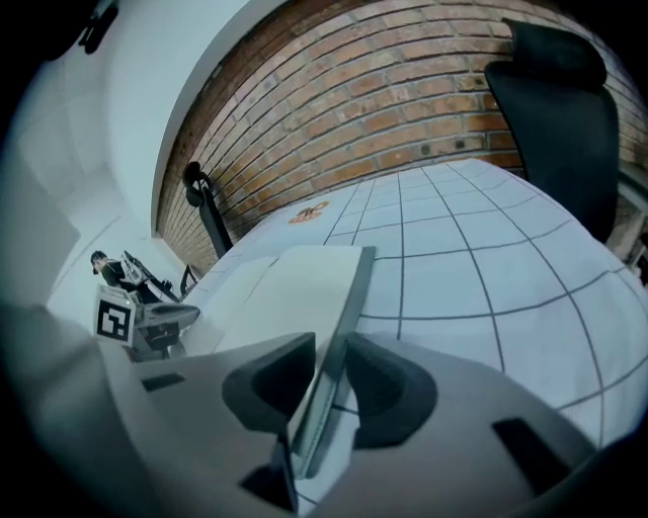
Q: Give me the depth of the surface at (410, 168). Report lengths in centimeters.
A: 40.6 cm
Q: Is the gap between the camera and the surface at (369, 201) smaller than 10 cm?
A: no
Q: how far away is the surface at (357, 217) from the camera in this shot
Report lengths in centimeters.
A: 26.7 cm
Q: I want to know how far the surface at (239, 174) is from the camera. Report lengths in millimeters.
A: 620 mm
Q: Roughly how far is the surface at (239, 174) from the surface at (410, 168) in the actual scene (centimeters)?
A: 73.0 cm
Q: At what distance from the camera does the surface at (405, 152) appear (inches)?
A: 15.0 in
